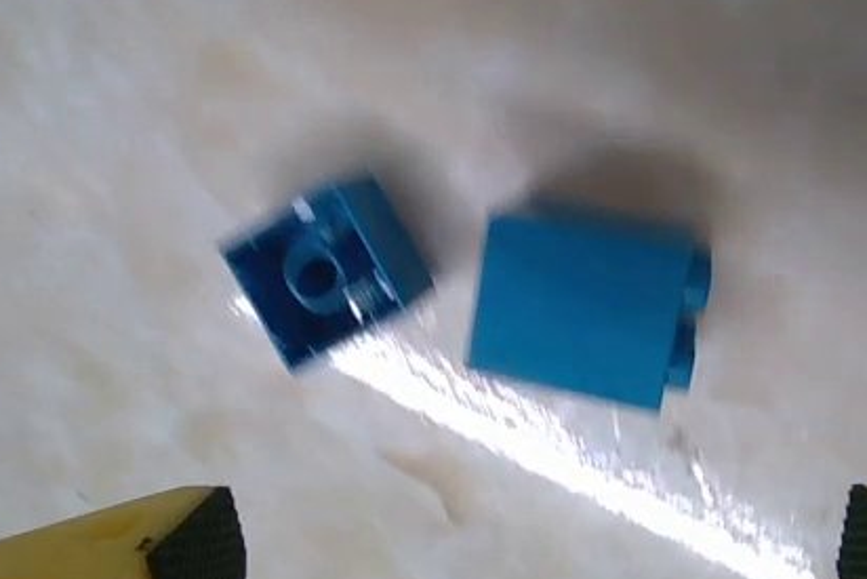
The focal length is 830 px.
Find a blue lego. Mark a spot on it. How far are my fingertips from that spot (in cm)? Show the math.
Where the fingertips would meet: at (544, 528), depth ≈ 9.3 cm
Blue lego: at (331, 268), depth ≈ 17.6 cm
Ahead = object depth - fingertip depth = 17.6 - 9.3 = 8.3 cm
Right of the fingertips ≈ -4.5 cm
Down from the fingertips ≈ -2.4 cm
Distance = √(ahead² + right² + down²) = √(8.3² + (-4.5)² + (-2.4)²) = 9.7 cm
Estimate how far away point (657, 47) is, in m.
0.175
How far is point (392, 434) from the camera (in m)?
0.200
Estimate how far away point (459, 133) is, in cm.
18.6
